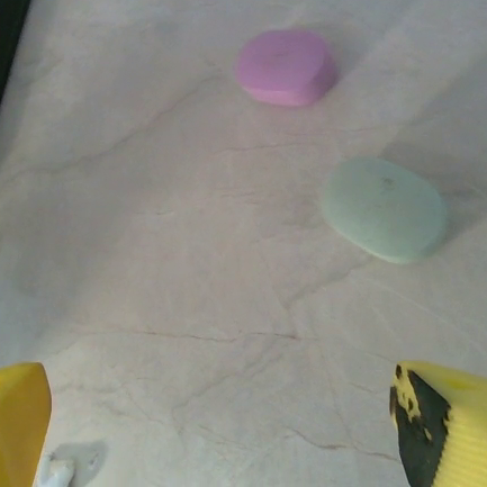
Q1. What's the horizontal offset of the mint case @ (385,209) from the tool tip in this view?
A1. right by 76 millimeters

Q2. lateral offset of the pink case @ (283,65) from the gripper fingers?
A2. right by 39 millimeters

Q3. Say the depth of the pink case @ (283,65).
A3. around 252 millimeters

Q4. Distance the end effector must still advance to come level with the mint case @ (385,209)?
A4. around 113 millimeters

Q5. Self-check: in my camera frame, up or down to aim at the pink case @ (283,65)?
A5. up

